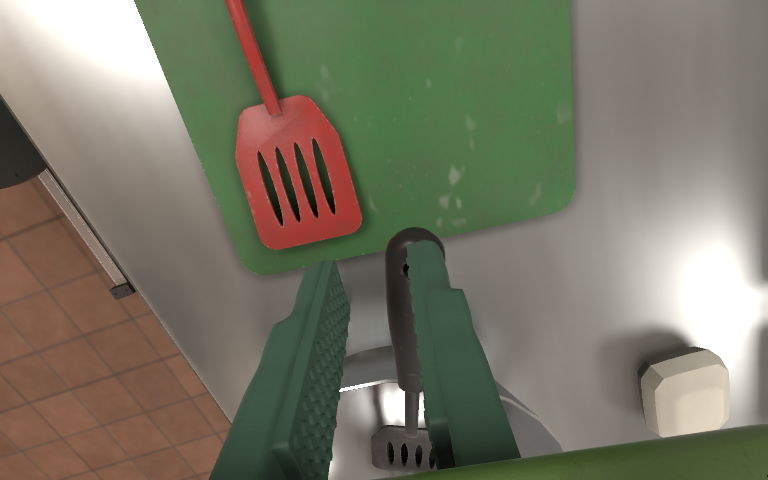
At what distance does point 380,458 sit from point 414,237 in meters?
0.302

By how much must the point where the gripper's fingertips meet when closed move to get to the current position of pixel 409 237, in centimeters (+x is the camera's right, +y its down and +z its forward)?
(1.2, -0.8, -0.5)

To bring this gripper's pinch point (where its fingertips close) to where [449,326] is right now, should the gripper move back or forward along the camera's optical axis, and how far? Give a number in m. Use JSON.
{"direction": "back", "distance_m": 0.062}

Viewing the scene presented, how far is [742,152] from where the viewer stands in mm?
280

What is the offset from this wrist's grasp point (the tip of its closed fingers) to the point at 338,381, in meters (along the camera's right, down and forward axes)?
(-0.010, 0.031, -0.044)

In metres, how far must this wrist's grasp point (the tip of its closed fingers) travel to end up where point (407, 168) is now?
0.137

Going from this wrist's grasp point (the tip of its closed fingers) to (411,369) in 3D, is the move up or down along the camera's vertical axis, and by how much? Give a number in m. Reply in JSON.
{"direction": "down", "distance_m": 0.062}

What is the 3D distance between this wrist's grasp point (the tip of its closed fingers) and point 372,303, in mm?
183

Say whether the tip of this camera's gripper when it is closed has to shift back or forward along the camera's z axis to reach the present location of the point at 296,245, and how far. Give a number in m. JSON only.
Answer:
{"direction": "forward", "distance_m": 0.131}

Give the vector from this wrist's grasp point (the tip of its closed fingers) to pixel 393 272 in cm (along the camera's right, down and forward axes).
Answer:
(0.6, 0.6, 0.4)

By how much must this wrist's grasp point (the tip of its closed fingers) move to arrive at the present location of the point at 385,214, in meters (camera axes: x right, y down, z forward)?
(0.003, -0.026, 0.135)

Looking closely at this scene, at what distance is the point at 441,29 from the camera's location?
0.236m

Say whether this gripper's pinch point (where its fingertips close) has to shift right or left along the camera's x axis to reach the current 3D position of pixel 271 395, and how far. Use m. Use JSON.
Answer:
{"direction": "left", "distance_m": 0.021}

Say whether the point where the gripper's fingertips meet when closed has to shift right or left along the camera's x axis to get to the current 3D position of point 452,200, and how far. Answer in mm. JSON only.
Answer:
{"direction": "right", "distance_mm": 53}

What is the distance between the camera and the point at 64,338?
4.496 ft

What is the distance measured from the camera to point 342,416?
0.362m

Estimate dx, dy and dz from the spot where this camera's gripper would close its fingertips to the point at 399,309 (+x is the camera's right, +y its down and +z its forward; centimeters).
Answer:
(0.9, 2.3, 1.8)

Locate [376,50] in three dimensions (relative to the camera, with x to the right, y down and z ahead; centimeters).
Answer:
(-0.5, -12.1, 23.9)
